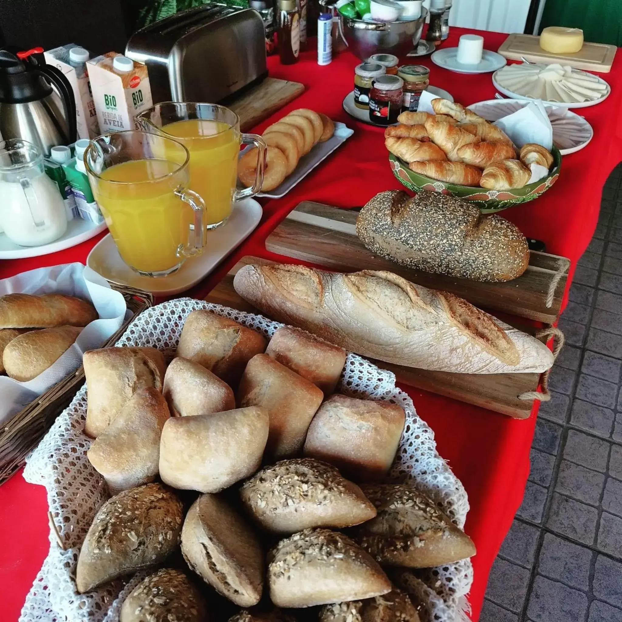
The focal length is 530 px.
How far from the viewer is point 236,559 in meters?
0.46

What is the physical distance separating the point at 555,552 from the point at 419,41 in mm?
1763

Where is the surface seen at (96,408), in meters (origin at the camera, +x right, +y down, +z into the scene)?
(-0.25, 0.11, 0.62)

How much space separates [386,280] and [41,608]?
23.5 inches

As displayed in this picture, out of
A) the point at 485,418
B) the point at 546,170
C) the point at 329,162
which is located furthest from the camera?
the point at 329,162

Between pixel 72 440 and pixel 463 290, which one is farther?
pixel 463 290

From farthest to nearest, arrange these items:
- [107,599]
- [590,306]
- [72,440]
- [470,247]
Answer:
[590,306] > [470,247] > [72,440] > [107,599]

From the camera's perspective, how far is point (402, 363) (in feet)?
2.62

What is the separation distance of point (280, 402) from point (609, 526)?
1.28 m

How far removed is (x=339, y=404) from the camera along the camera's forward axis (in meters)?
0.60

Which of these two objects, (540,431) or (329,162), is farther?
(540,431)

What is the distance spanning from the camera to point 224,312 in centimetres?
78

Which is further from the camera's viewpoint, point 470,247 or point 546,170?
point 546,170

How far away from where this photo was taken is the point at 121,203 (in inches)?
32.6

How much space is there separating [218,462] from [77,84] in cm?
91

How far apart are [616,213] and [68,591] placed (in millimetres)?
2891

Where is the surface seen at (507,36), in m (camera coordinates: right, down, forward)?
(0.76, -1.06, 2.06)

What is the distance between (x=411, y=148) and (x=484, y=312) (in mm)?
456

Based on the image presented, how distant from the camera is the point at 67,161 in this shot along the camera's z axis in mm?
980

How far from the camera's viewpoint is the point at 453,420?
0.75 metres

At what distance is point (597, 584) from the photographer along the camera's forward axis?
1.31 m

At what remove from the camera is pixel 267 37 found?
6.11ft

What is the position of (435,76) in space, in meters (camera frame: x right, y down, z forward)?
(0.41, -0.78, 1.76)
